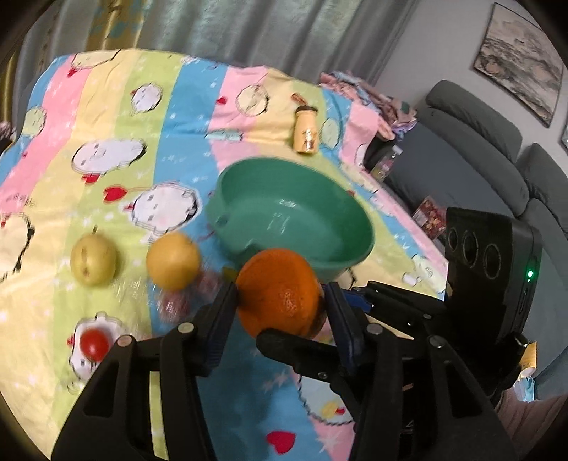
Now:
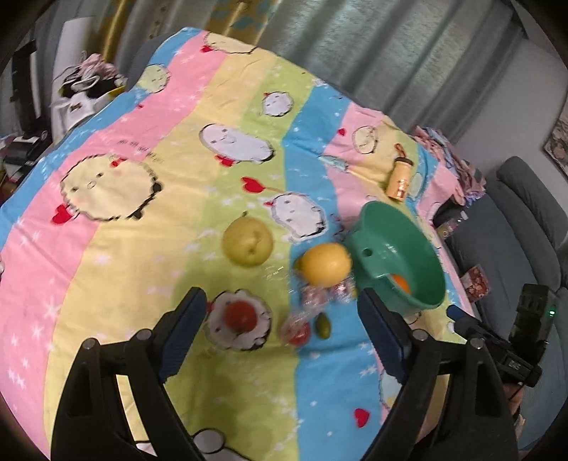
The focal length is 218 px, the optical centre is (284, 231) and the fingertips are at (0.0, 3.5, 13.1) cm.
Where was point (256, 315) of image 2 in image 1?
[108, 341]
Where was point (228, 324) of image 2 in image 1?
[85, 355]
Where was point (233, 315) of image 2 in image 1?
[82, 346]
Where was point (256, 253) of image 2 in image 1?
[90, 271]
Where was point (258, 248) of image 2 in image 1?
[89, 265]
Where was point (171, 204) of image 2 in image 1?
[41, 244]
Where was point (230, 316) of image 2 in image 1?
[81, 347]
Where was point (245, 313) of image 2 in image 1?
[92, 342]
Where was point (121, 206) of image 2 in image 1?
[7, 263]
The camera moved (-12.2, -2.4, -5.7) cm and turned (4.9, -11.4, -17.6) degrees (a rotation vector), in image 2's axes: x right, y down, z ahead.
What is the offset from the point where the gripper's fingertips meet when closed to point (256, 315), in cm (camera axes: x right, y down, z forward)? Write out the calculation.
In image 1: (108, 341)
Lens distortion: too large to triangulate
Estimated depth ≈ 20.2 cm
Right of the camera ≈ -2.8 cm
Down from the camera ≈ 8.2 cm
From the fingertips = (right, down, depth) - fingertips = (-2.8, 8.2, 20.2) - (0.0, 3.5, 13.1) = (-2.8, 4.7, 7.1) cm
Is that point where the fingertips would close? no
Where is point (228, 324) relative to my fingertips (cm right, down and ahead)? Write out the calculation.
In image 1: (85, 355)
Lens distortion: too large to triangulate
Estimated depth ≈ 18.5 cm
Right of the camera ≈ -5.2 cm
Down from the camera ≈ 8.6 cm
From the fingertips = (right, down, depth) - fingertips = (-5.2, 8.6, 18.5) - (0.0, 3.5, 13.1) = (-5.2, 5.1, 5.4) cm
Is that point where the fingertips would close? no
